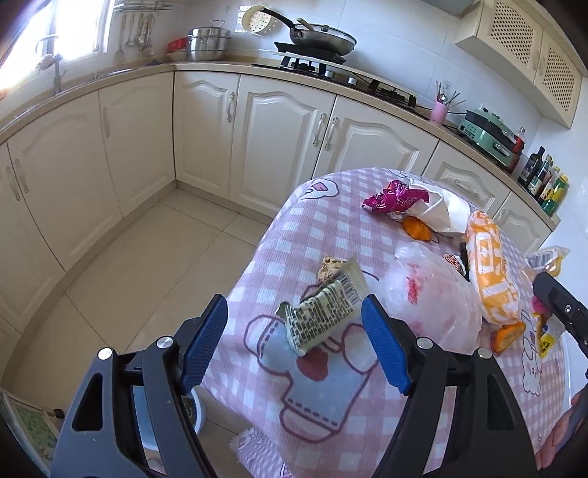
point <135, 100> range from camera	66.4 cm.
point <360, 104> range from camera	66.8 cm.
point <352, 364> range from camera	12.2 cm.
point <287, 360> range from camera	11.6 cm.
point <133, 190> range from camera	92.9 cm.
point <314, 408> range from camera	9.8 cm.
